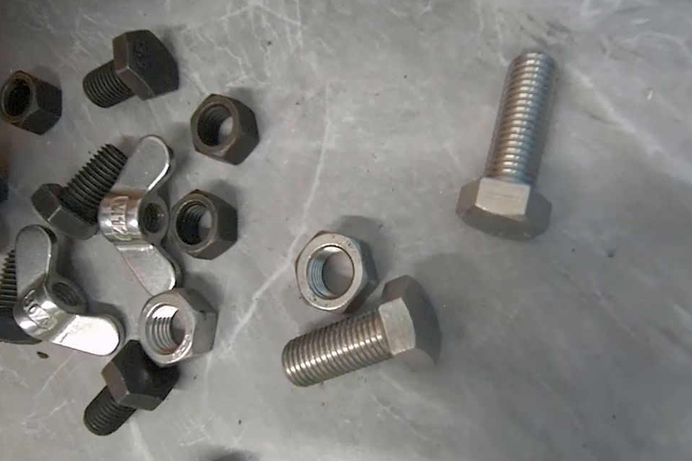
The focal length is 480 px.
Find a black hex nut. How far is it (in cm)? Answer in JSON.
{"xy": [29, 97], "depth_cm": 20.8}
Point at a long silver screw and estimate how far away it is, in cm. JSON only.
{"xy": [502, 204], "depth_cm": 13.2}
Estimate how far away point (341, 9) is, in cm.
17.6
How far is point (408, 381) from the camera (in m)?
0.159
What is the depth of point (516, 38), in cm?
15.8
